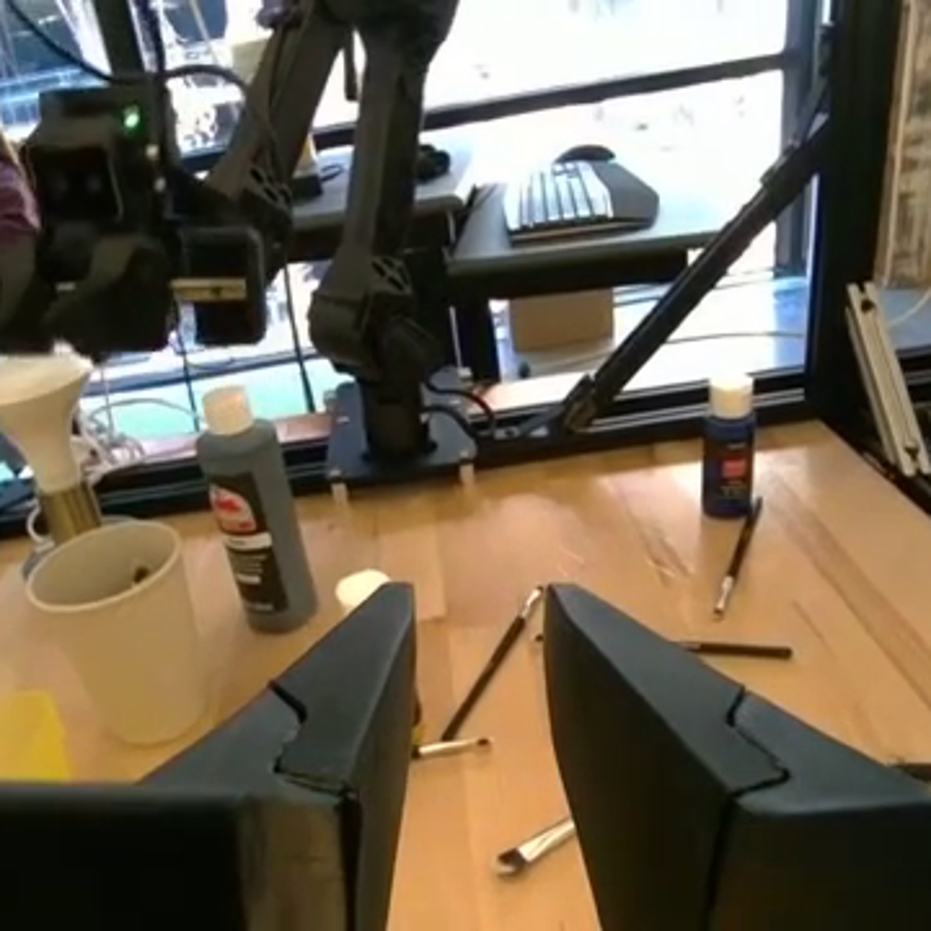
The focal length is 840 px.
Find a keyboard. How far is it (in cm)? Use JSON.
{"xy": [577, 197], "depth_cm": 117.1}
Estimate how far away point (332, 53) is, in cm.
56.2
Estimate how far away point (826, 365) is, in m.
0.67
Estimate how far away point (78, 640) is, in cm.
43.4
